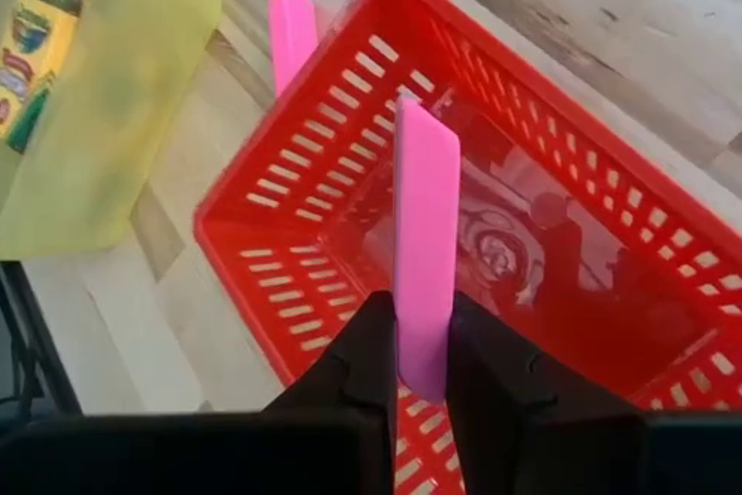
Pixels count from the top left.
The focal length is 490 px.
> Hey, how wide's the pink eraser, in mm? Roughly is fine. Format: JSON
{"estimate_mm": 11}
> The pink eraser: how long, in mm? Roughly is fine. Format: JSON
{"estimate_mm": 53}
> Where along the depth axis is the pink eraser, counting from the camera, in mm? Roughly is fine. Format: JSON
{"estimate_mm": 88}
